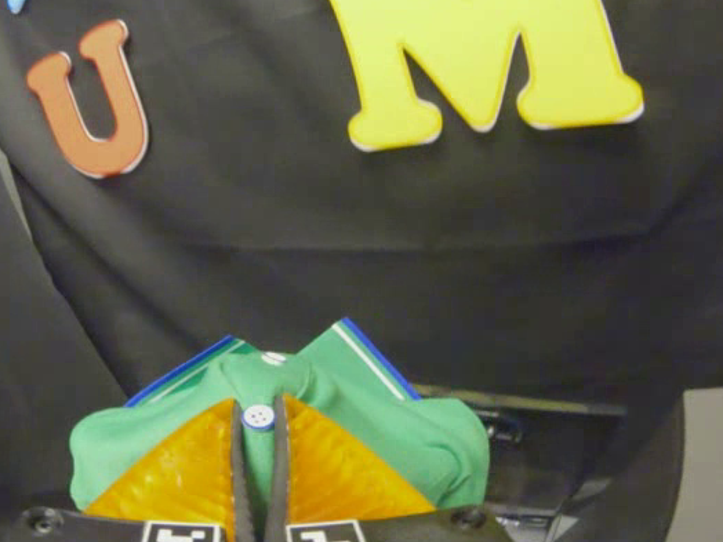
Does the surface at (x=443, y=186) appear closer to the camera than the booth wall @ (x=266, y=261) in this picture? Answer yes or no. yes
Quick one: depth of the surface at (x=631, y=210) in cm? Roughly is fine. 49 cm
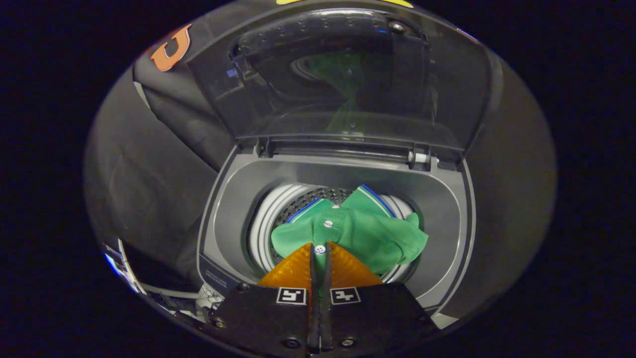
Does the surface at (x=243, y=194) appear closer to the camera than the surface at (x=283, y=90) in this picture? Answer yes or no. no
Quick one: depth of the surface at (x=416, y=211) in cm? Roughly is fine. 22 cm
